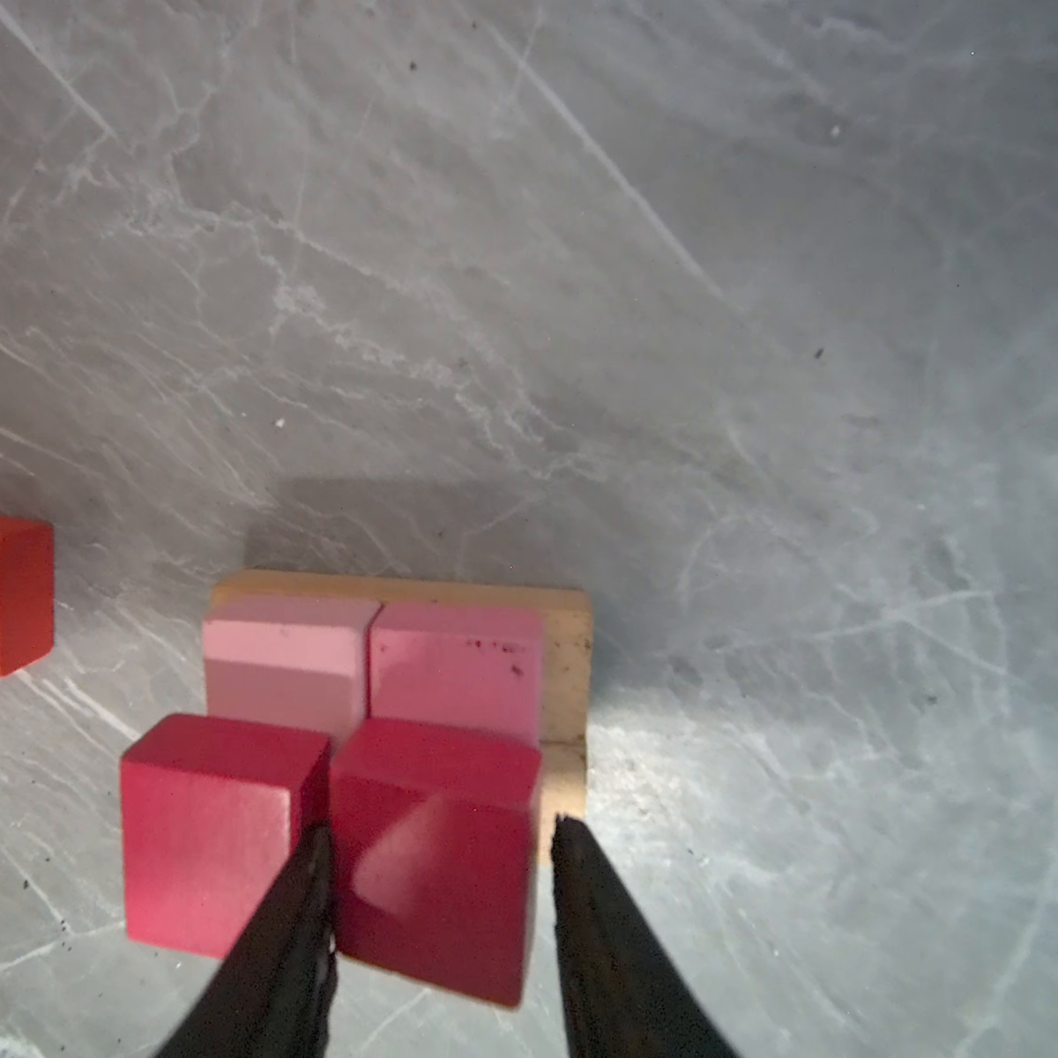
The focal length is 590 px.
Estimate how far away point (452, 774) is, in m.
0.089
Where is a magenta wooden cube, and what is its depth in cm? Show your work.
Location: (452, 659)
Edge pixels: (369, 667), (541, 678)
Apparent span = √((541 − 369)² + (678 − 667)²) = 172 px
Physical span ≈ 2.9 cm
Depth = focal length × physical span ÷ apparent span = 590 × 2.9 ÷ 172 = 9.9 cm
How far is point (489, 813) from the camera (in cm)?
8.4
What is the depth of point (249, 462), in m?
0.128
